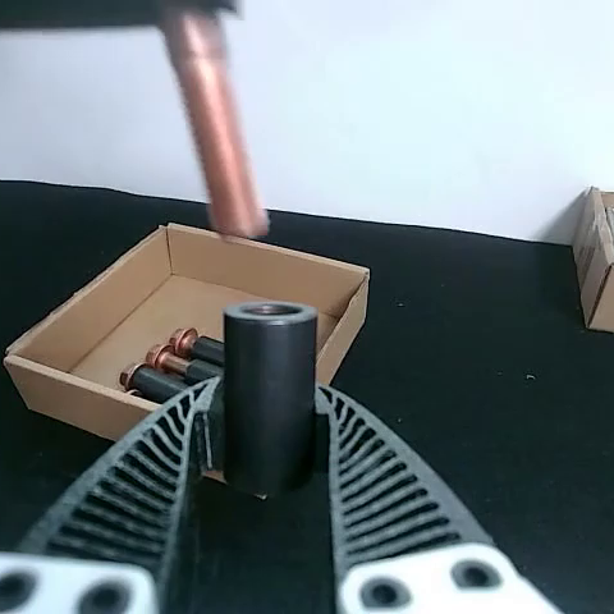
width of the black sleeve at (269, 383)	19 mm
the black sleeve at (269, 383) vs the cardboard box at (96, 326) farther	The cardboard box
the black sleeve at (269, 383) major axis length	42 mm
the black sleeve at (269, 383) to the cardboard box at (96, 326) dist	280 mm
